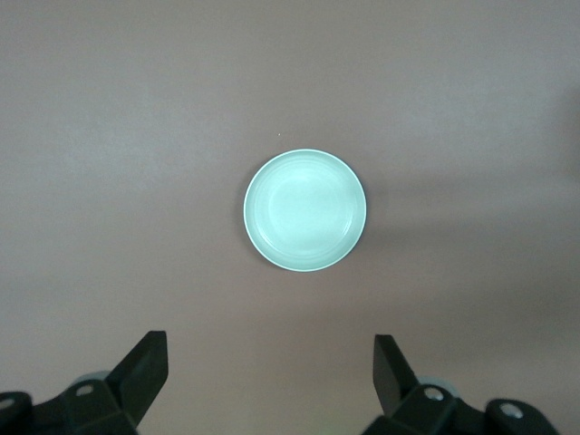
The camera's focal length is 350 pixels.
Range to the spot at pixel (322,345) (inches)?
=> 22.4
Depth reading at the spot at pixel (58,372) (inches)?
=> 22.7
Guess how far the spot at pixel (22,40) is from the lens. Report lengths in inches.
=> 19.6
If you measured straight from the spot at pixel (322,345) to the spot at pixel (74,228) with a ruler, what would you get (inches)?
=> 16.9
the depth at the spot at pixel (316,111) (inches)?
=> 20.3
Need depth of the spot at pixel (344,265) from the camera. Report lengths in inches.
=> 21.7
